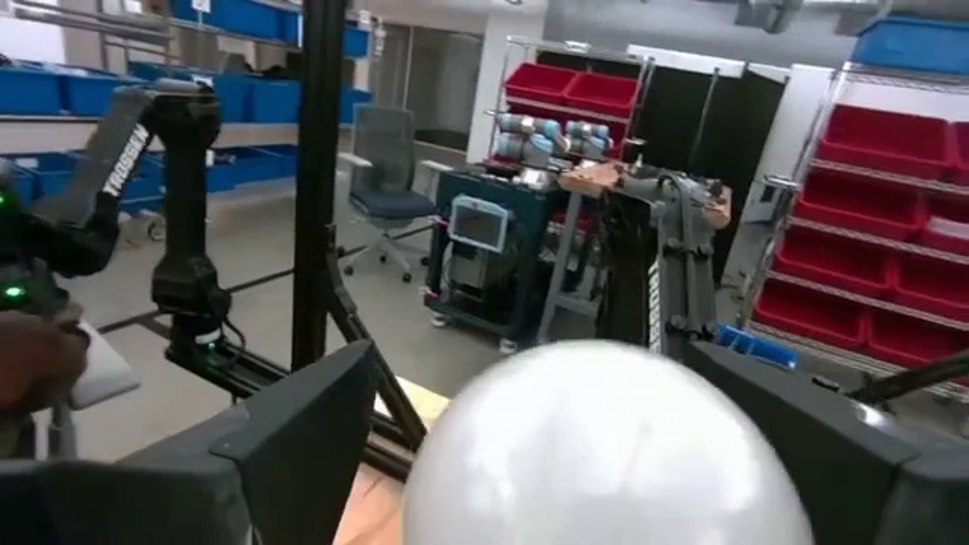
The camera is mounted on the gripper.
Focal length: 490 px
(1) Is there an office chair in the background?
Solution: Yes, there is.
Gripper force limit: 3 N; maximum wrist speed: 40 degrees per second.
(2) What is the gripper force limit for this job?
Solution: 3 N
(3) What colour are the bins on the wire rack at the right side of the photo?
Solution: Red
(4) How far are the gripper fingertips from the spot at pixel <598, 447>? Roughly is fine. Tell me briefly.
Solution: I'd put it at 4 cm.
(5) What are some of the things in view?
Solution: A smooth white rounded object, black robot arms, an office chair, a wheeled cart and shelves of storage bins.
